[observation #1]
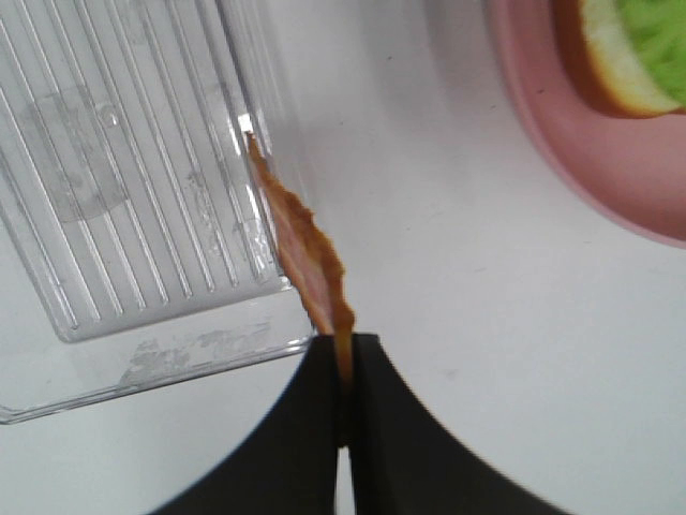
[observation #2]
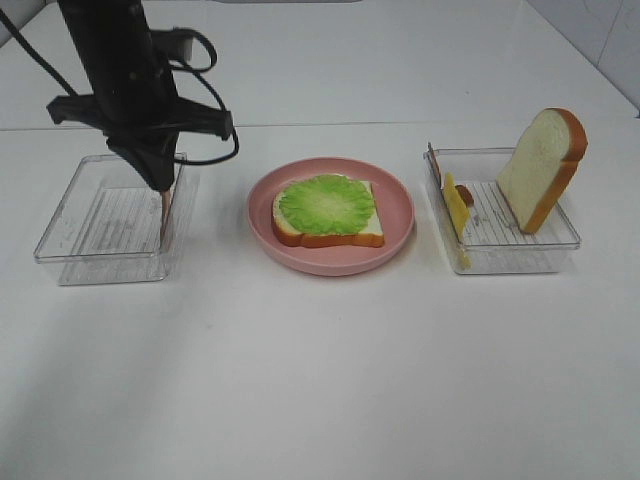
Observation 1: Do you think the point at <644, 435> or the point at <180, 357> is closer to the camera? the point at <180, 357>
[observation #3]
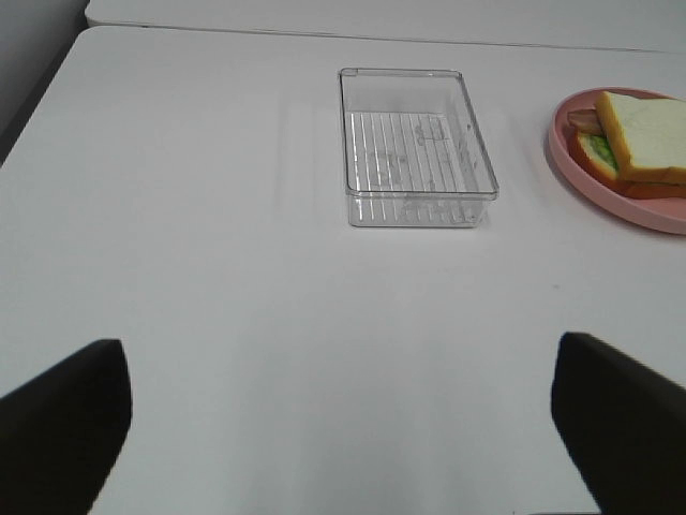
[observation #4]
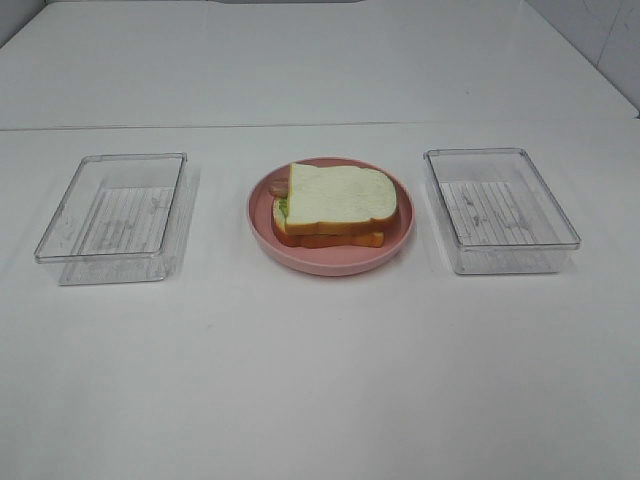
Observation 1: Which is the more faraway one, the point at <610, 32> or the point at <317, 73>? the point at <317, 73>
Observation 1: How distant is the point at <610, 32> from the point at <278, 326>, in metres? 0.180 m
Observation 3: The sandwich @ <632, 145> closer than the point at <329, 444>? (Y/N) N
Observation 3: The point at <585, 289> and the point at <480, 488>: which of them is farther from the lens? the point at <585, 289>
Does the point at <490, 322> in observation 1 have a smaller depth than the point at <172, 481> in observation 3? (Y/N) Y
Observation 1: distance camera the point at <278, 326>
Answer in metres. 0.250 m
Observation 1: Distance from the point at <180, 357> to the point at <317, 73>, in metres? 0.128 m
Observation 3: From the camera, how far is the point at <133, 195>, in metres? 0.486 m
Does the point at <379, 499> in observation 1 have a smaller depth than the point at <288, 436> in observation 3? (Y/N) Y
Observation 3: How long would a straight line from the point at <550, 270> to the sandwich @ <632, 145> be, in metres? 0.158 m
